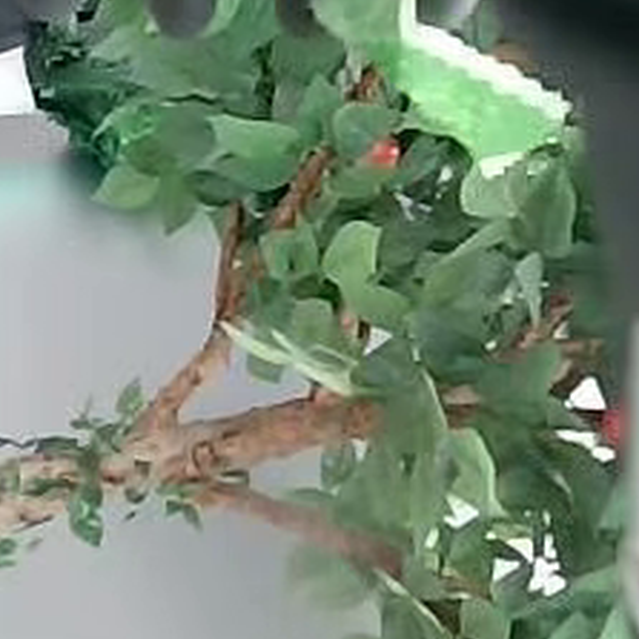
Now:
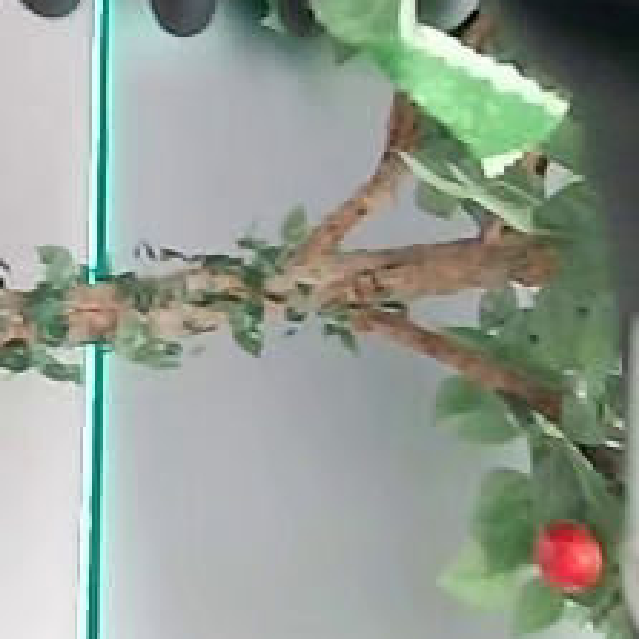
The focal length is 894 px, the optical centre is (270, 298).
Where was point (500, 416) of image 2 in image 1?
[347, 579]
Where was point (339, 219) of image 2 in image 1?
[174, 390]
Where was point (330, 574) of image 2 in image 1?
out of view
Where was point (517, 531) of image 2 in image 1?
out of view
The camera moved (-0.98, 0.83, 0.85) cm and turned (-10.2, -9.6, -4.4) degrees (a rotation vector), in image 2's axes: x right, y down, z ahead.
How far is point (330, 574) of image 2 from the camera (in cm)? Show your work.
Match in image 1: out of view, so can't triangulate
Depth by eye ~ 95.3 cm
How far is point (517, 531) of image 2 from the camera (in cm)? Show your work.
Match in image 1: out of view, so can't triangulate
Depth by eye ~ 50.1 cm
